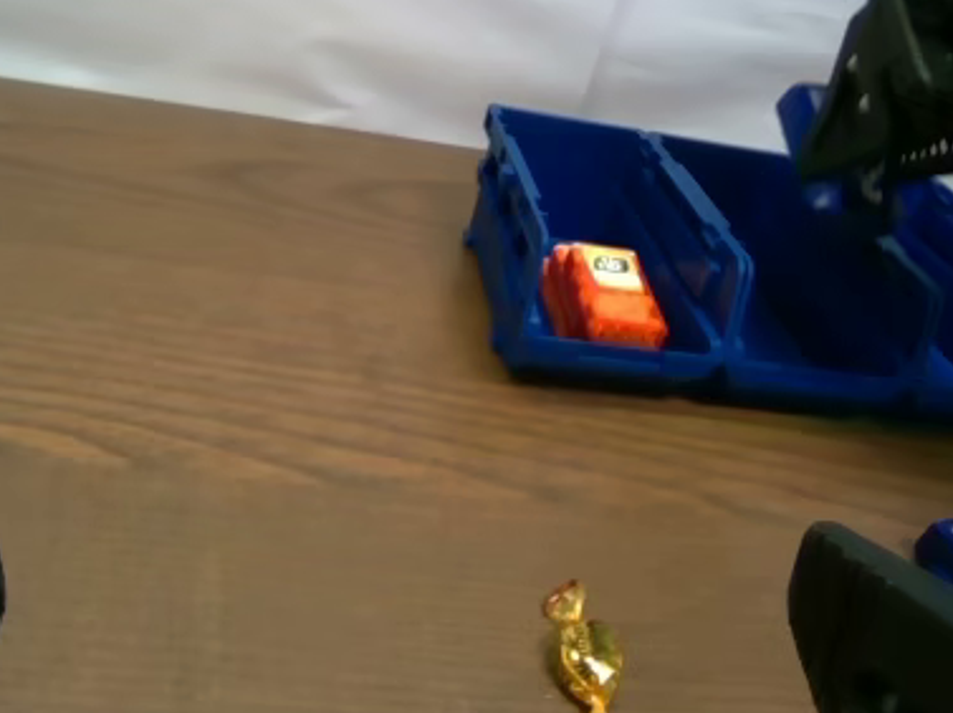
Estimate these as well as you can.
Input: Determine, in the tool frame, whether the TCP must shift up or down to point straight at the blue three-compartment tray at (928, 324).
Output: Down
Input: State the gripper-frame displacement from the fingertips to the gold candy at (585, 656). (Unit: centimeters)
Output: 6.0 centimetres to the right, then 15.9 centimetres down, then 11.6 centimetres forward
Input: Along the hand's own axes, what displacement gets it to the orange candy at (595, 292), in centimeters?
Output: 8.6 centimetres to the right, then 11.2 centimetres down, then 28.2 centimetres forward
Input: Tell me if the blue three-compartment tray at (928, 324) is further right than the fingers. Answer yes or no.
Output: Yes
